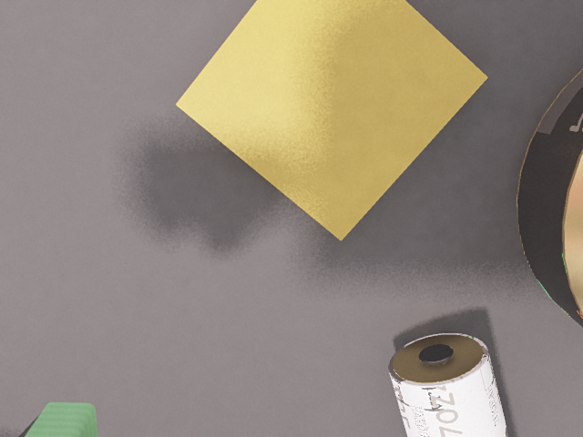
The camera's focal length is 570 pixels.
Less than 30cm from the camera: is that where the tile at x=332, y=98 is? Yes or no? yes
Check the photo: how much farther is the surface at x=271, y=369 than the battery at x=447, y=388? Give it in centimeters. Leave out the unit. 2.7
Which object has the greater depth, the surface at x=270, y=5 or the surface at x=153, y=270? surface at x=153, y=270
Camera-to-surface at x=332, y=207 range? Give it in centimeters. Leave out the unit. 14.6
Distance of the surface at x=487, y=225 from the lens? Give it in centimeters. Leave out the unit. 15.5
Let me know the depth of the surface at x=158, y=276. Give it in centimeters. Leave out the unit. 15.8
